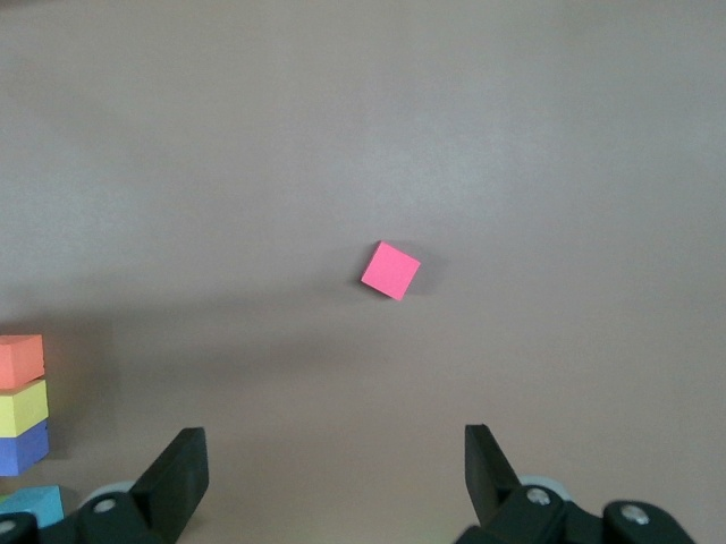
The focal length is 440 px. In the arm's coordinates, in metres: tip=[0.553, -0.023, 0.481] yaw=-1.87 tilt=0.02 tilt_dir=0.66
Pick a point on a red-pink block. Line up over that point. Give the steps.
Red-pink block: pixel (391, 269)
Where the gripper would land: (361, 280)
Offset right in the image ≈ 0.043 m
Offset up in the image ≈ 0.021 m
Image right, in the arm's axes = (cos(yaw), sin(yaw)) = (cos(-1.87), sin(-1.87)) = (-0.295, -0.956)
Image up, in the arm's axes = (-sin(yaw), cos(yaw)) = (0.956, -0.295)
Move = offset right · image right + offset up · image up = 0.043 · (-0.295, -0.956) + 0.021 · (0.956, -0.295) = (0.007, -0.047) m
Goal = tip + move = (0.553, -0.023) + (0.007, -0.047) = (0.560, -0.070) m
Distance to move = √(0.007² + (-0.047)²) = 0.048 m
Lined up already (within 0.02 m)? 0.048 ≥ 0.02, so no
